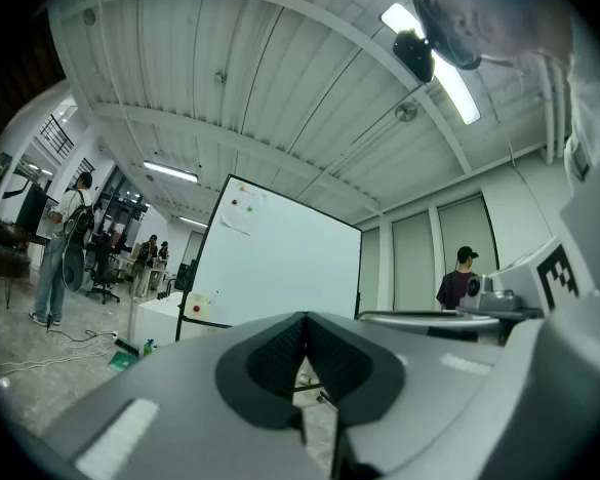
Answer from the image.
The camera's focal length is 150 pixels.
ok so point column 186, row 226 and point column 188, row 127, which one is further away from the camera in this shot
Point column 186, row 226

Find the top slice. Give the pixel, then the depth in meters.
The camera can't see the top slice from here.

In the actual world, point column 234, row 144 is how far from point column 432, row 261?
3.17 metres

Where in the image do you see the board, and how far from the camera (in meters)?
column 278, row 269, 0.89 metres

